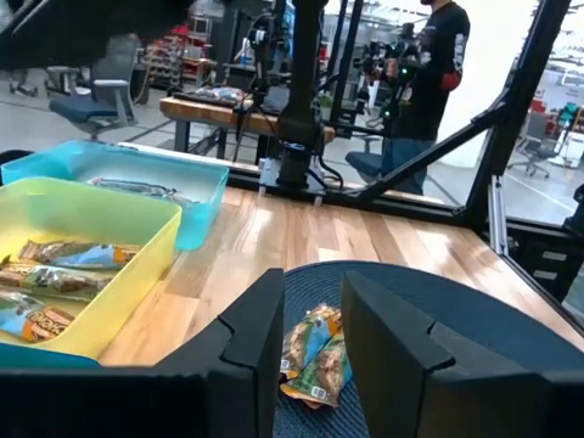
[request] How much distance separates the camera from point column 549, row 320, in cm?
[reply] 51.3 centimetres
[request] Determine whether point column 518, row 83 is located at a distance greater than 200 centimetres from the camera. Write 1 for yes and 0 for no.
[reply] 0
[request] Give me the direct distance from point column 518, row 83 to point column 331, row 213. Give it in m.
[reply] 0.411 metres
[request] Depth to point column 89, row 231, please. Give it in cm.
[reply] 49.0 centimetres
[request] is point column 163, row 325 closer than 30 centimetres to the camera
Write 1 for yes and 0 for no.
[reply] 0
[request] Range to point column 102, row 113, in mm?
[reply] 3860 millimetres
